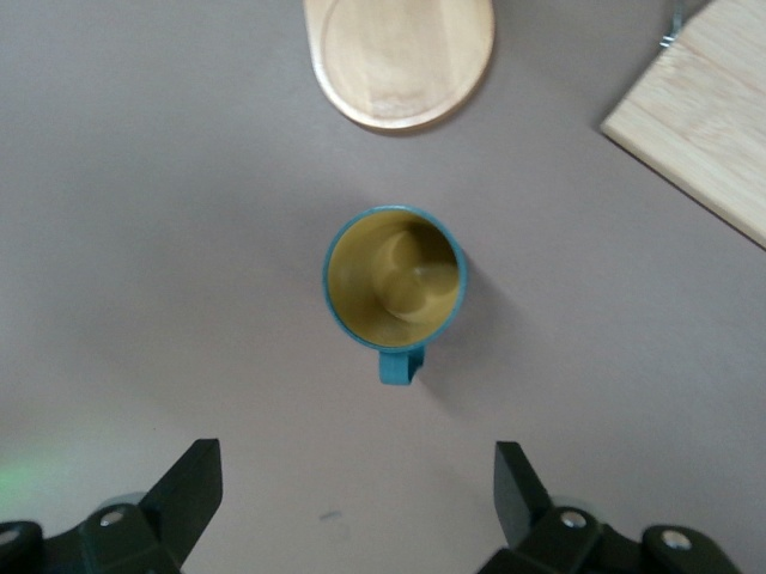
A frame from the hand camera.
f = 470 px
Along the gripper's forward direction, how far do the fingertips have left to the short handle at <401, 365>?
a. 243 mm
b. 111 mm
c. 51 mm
b. 111 mm
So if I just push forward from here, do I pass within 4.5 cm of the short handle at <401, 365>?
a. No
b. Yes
b. Yes
